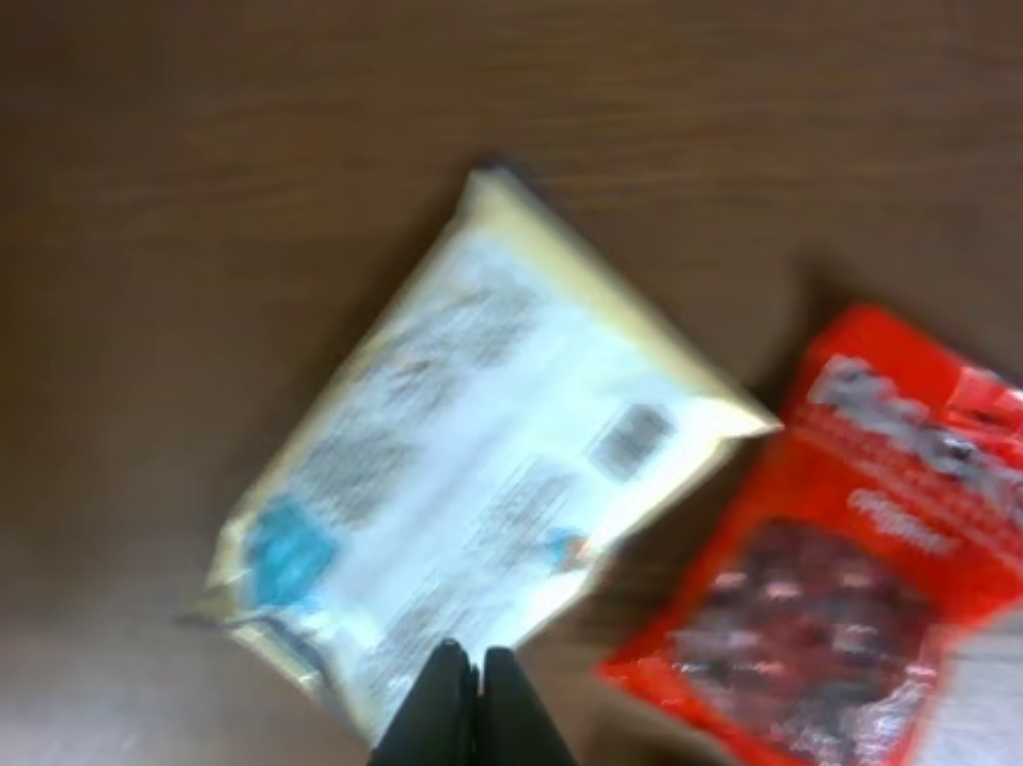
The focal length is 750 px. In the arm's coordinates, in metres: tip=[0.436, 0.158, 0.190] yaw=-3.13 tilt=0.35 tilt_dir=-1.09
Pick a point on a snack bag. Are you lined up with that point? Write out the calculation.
Snack bag: at (939, 494)
Where the gripper would land: (550, 458)
Offset right in the image ≈ 0.126 m
Offset up in the image ≈ -0.008 m
Image right, in the arm's axes = (cos(yaw), sin(yaw)) = (cos(-3.13), sin(-3.13)) = (-1.000, -0.012)
Image up, in the arm's axes = (-sin(yaw), cos(yaw)) = (0.012, -1.000)
Move = offset right · image right + offset up · image up = 0.126 · (-1.000, -0.012) + (-0.008) · (0.012, -1.000) = (-0.126, 0.006) m
Target = tip + move = (0.436, 0.158) + (-0.126, 0.006) = (0.310, 0.164) m
Distance to move = √((-0.126)² + 0.006²) = 0.126 m
Lined up (within 0.02 m)? 0.126 ≥ 0.02, so no
